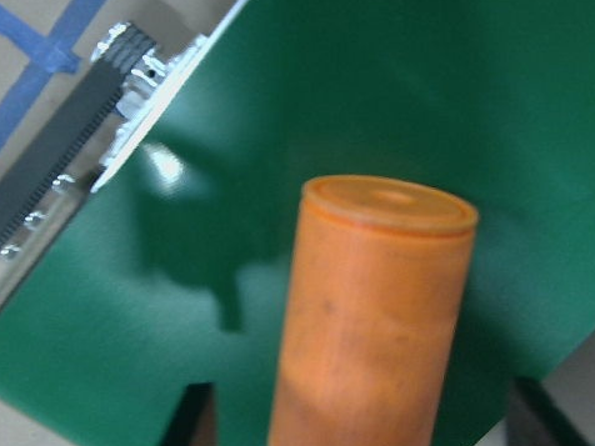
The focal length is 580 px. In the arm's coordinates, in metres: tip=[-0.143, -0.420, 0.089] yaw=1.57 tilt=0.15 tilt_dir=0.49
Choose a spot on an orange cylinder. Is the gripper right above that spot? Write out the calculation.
Orange cylinder: at (371, 331)
Where the gripper would land: (357, 402)
Error right in the image ≈ 0.003 m
Error up in the image ≈ 0.026 m
Image right, in the arm's axes = (cos(yaw), sin(yaw)) = (cos(1.57), sin(1.57)) = (0.001, 1.000)
Image up, in the arm's axes = (-sin(yaw), cos(yaw)) = (-1.000, 0.001)
Move = error right · image right + error up · image up = 0.003 · (0.001, 1.000) + 0.026 · (-1.000, 0.001) = (-0.026, 0.003) m
Target = tip + move = (-0.143, -0.420) + (-0.026, 0.003) = (-0.169, -0.417) m
Distance to move = √((-0.026)² + 0.003²) = 0.026 m
Lined up (within 0.02 m)? 0.026 ≥ 0.02, so no
